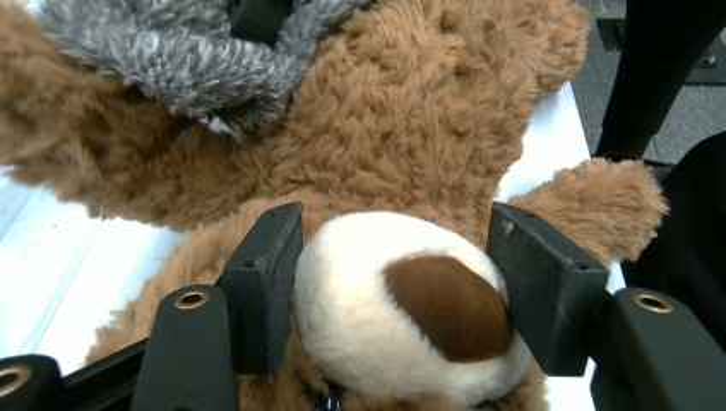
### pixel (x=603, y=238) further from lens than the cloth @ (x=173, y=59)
Yes

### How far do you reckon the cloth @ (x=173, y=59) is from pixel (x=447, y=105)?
3.8 inches

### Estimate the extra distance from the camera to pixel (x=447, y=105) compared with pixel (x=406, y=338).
2.7 inches

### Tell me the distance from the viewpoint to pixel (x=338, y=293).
3.1 inches

